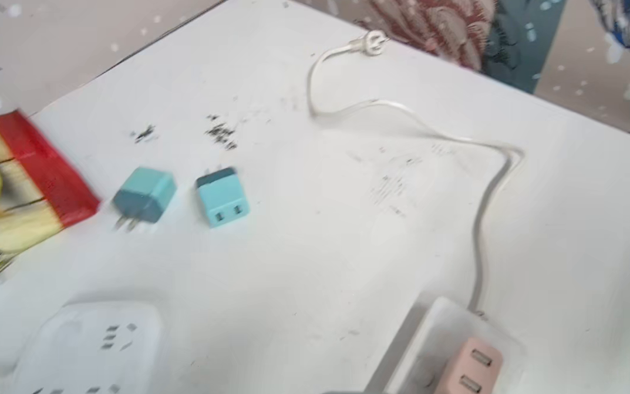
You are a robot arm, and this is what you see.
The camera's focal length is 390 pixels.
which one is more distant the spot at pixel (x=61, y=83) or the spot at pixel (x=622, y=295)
The spot at pixel (x=61, y=83)
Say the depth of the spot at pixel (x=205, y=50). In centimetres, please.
59.9 centimetres
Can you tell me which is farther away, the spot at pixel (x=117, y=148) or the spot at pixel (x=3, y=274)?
The spot at pixel (x=117, y=148)
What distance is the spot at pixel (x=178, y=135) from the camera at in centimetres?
49.4 centimetres
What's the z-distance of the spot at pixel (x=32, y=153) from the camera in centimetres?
45.3 centimetres
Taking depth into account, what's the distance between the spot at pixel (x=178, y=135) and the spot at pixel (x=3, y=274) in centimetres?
20.6 centimetres
